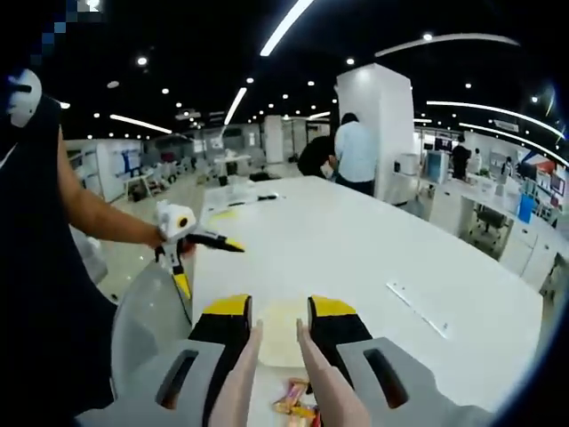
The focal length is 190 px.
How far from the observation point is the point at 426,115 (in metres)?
4.17

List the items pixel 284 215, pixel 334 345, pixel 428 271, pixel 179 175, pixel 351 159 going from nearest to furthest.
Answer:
pixel 334 345 → pixel 428 271 → pixel 284 215 → pixel 351 159 → pixel 179 175

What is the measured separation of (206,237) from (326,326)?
380 millimetres

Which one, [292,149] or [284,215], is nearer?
[284,215]

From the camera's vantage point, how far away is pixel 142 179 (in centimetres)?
460.9

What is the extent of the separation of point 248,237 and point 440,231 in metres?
1.01

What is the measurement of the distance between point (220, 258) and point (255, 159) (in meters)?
6.12

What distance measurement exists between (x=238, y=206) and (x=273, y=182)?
2.362 feet

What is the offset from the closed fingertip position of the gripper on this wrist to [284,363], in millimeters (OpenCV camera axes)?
(-4, 260, 182)

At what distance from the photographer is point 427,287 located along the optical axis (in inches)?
17.55

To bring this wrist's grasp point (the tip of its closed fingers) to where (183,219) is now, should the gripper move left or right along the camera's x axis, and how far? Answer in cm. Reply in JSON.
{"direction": "left", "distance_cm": 21.0}

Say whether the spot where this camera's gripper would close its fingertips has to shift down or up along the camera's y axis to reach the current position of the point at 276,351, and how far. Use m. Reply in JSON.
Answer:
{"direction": "down", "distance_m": 0.250}

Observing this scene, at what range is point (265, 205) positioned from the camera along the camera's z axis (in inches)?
49.48

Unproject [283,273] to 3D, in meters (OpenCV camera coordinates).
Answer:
(0.006, 0.197, 0.613)

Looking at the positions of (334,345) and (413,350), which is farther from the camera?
(413,350)

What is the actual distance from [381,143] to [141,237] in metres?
3.07

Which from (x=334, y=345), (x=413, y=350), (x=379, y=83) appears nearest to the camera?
(x=334, y=345)

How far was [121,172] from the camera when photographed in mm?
4565

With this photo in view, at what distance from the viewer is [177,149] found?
5.81m

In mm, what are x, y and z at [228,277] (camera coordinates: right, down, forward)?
(-179, 212, 603)

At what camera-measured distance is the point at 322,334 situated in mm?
67

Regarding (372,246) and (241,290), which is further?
(372,246)

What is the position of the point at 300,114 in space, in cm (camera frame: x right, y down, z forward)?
(67.9, -350.1, 589.2)

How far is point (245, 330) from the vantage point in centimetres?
7.2

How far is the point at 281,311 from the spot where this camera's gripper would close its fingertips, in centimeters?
37.9

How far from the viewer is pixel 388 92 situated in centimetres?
223.5

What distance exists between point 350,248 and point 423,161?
2259 mm
